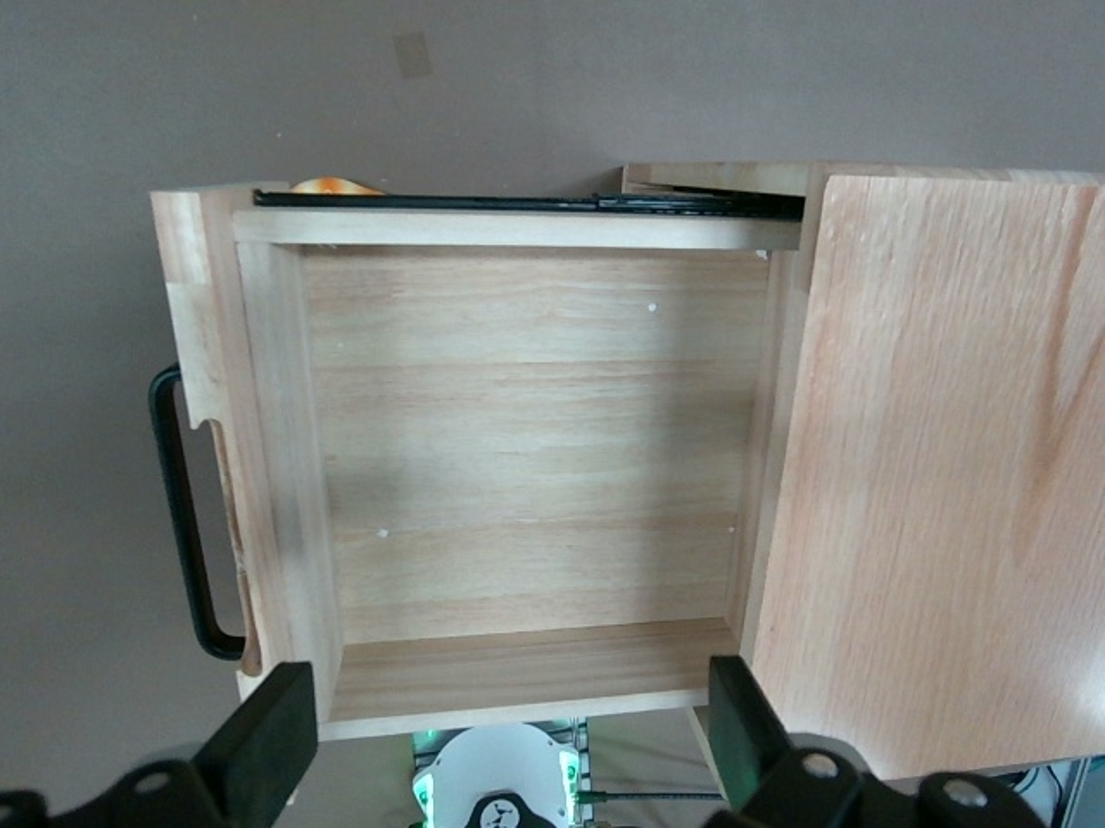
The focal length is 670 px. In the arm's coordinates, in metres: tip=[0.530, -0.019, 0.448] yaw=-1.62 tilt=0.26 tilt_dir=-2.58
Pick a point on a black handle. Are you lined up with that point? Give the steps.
Black handle: pixel (190, 518)
Where the gripper would land: (469, 364)
Gap right in the picture ≈ -0.146 m
Gap up in the picture ≈ -0.059 m
Picture right, in the arm's axes = (cos(yaw), sin(yaw)) = (cos(-1.62), sin(-1.62)) = (-0.049, -0.999)
Picture up, in the arm's axes = (-sin(yaw), cos(yaw)) = (0.999, -0.049)
Move = gap right * picture right + gap up * picture up = -0.146 * (-0.049, -0.999) + (-0.059) * (0.999, -0.049) = (-0.052, 0.149) m
Target = tip + move = (0.530, -0.019) + (-0.052, 0.149) = (0.478, 0.130) m
Distance to move = sqrt((-0.052)^2 + 0.149^2) = 0.158 m
Lined up (within 0.02 m)? 0.158 >= 0.02, so no
